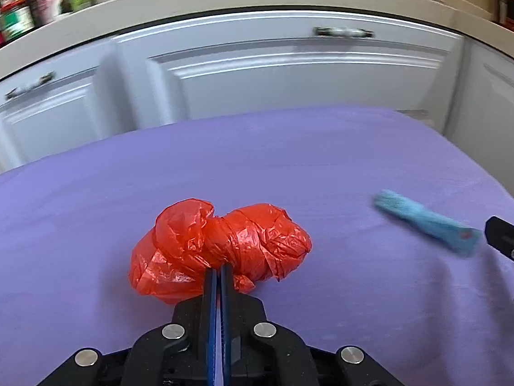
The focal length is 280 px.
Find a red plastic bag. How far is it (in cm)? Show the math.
Location: (258, 238)
Edges: (131, 258), (305, 232)
Size in the image = √((305 - 131)² + (258 - 232)²) = 176 px
Actual size ≈ 8.6 cm
Distance from the camera = focal length · actual size / size in the image = 280 · 8.6 / 176 = 13.7 cm
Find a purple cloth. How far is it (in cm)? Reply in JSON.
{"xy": [10, 277], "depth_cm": 17.7}
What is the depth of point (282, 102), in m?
0.49
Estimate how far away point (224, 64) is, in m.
0.43
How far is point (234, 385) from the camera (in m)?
0.07
